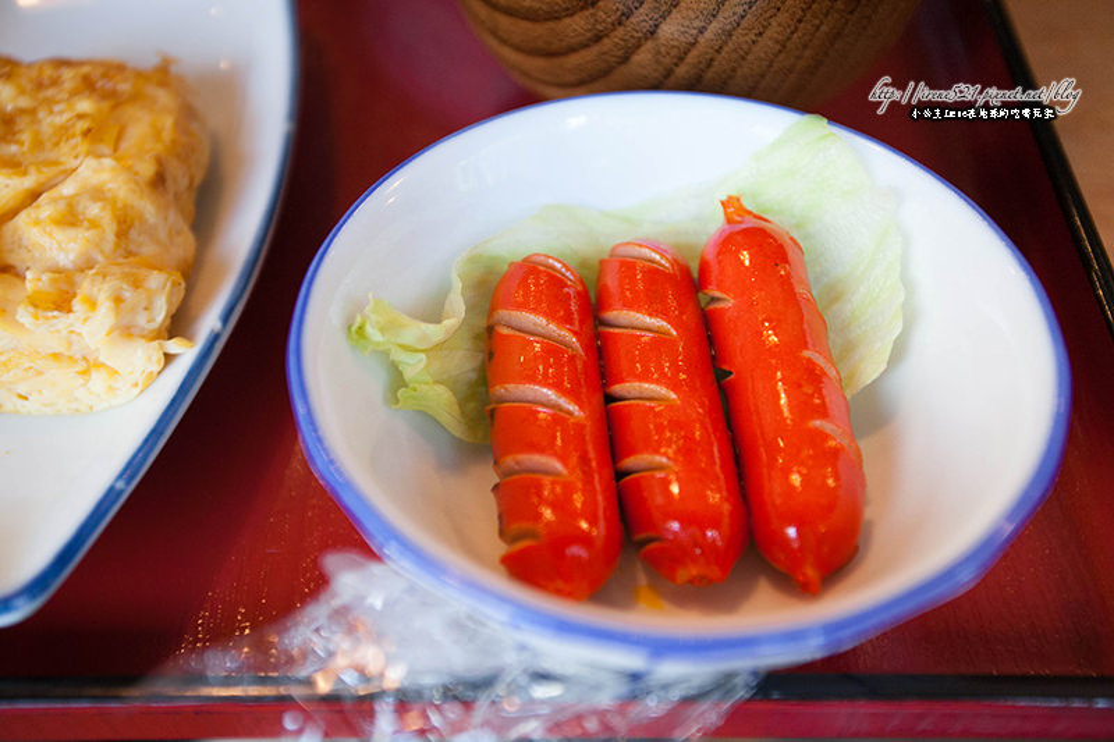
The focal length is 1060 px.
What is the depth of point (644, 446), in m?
0.19
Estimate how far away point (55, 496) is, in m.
0.21
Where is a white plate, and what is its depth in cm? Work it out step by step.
Pixel: (905, 422)
Edge pixels: (298, 322), (1061, 450)
Size in pixels = sqrt((1061 - 298)**2 + (450 - 322)**2) = 774 px
Actual size ~ 14.7 cm
Distance from the camera = focal length * actual size / size in pixels = 1060 * 14.7 / 774 = 20.1 cm
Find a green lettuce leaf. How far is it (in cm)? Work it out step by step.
Pixel: (678, 220)
Edge pixels: (352, 341), (891, 216)
Size in pixels = sqrt((891 - 352)**2 + (341 - 216)**2) = 553 px
Actual size ~ 11.9 cm
Distance from the camera = focal length * actual size / size in pixels = 1060 * 11.9 / 553 = 22.8 cm
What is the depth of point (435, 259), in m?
0.23
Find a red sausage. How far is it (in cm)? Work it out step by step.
Pixel: (781, 398)
Edge pixels: (737, 198), (818, 590)
Size in pixels = sqrt((818 - 737)**2 + (590 - 198)**2) = 400 px
Actual size ~ 7.4 cm
Distance from the camera = focal length * actual size / size in pixels = 1060 * 7.4 / 400 = 19.6 cm
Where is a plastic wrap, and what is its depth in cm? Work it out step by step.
Pixel: (458, 670)
Edge pixels: (208, 653), (747, 695)
Size in pixels = sqrt((747 - 208)**2 + (695 - 653)**2) = 541 px
Actual size ~ 10.0 cm
Distance from the camera = focal length * actual size / size in pixels = 1060 * 10.0 / 541 = 19.6 cm
